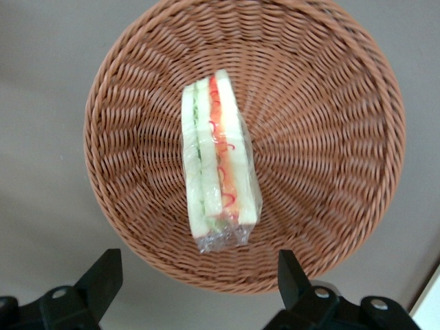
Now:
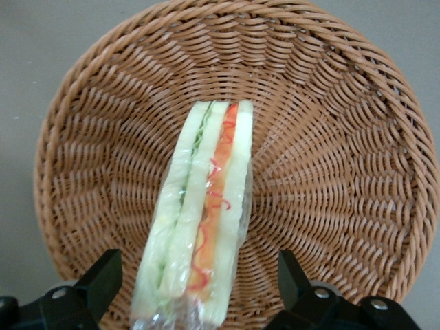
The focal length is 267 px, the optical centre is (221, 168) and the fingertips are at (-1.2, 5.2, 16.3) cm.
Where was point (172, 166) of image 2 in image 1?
[184, 137]
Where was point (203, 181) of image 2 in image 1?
[209, 137]
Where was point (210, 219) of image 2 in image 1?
[223, 160]
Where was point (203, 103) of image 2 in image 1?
[189, 86]
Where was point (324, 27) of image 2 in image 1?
out of view
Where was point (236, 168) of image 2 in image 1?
[229, 120]
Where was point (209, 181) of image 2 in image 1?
[213, 136]
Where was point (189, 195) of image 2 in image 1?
[203, 149]
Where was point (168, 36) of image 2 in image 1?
[144, 47]
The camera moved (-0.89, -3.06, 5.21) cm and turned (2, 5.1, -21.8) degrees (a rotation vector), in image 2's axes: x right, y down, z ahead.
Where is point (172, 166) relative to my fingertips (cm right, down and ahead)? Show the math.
Match in image 1: (184, 137)
Lens distortion: small
Corrected for the turn = (184, 137) rotated by (-2, -5.1, 21.8) degrees = (173, 130)
Parallax in y = 130 − 166 = -36 px
Pixels from centre = 130 − 168 = -38 px
Depth = (focal length × move down − pixels from centre × move ahead) / parallax = (267 × (-3.06) − (-38) × 5.21) / (-36) = (-817.02 − (-197.98)) / (-36) = -619.04 / (-36) = 17.2 cm
Right of the camera = (x − centre x) × depth / focal length = (172 − 221) × 17.2 / 267 = -3.2 cm
Down from the camera = (y − centre y) × depth / focal length = (166 − 168) × 17.2 / 267 = -0.1 cm
Offset = (right, down, depth) − fingertips = (-3.2, -0.1, 17.2) − (-1.2, 5.2, 16.3) = (-2.0, -5.3, 0.9) cm
Between the fingers? no
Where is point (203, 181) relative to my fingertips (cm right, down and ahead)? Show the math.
Match in image 1: (209, 137)
Lens distortion: small
Corrected for the turn = (209, 137) rotated by (-2, -5.1, 21.8) degrees = (196, 139)
Parallax in y = 139 − 181 = -42 px
Pixels from centre = 139 − 168 = -29 px
Depth = (focal length × move down − pixels from centre × move ahead) / parallax = (267 × (-3.06) − (-29) × 5.21) / (-42) = (-817.02 − (-151.09)) / (-42) = -665.93 / (-42) = 15.9 cm
Right of the camera = (x − centre x) × depth / focal length = (203 − 221) × 15.9 / 267 = -1.1 cm
Down from the camera = (y − centre y) × depth / focal length = (181 − 168) × 15.9 / 267 = 0.8 cm
Offset = (right, down, depth) − fingertips = (-1.1, 0.8, 15.9) − (-1.2, 5.2, 16.3) = (0.1, -4.4, -0.4) cm
Between the fingers? no
